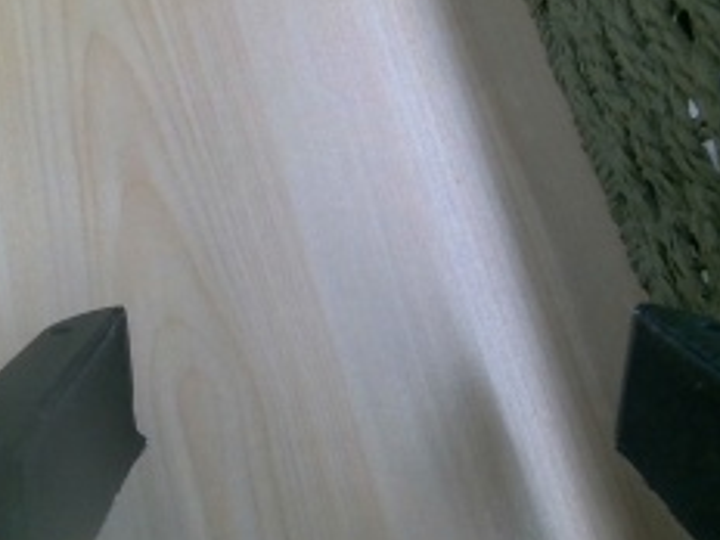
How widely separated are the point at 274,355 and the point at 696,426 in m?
0.097

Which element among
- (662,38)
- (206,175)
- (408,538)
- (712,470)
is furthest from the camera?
(206,175)

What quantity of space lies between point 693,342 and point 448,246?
8.3 cm

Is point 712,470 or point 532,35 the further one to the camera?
point 532,35

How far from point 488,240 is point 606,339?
35 mm

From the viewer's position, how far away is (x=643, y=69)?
0.446 ft

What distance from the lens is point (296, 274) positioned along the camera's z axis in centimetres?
16.2

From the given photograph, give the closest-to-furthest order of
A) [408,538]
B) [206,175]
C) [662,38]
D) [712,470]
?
[712,470], [662,38], [408,538], [206,175]

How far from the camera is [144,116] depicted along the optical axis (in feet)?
0.566

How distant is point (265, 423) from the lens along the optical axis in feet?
0.506

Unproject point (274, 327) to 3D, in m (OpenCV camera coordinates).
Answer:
(-0.021, 0.014, 0.159)

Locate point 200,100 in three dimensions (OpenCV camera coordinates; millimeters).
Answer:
(-41, -43, 173)

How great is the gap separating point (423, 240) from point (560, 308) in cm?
3.5

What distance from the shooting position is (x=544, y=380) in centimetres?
15.6

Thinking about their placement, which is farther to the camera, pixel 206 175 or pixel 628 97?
pixel 206 175

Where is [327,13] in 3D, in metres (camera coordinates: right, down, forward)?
(-0.009, -0.066, 0.179)

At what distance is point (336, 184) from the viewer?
16.8 centimetres

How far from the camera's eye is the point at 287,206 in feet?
0.545

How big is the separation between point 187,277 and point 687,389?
0.114 metres

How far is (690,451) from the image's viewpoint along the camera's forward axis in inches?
3.24

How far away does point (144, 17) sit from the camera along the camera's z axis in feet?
0.588

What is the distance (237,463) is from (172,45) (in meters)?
0.109
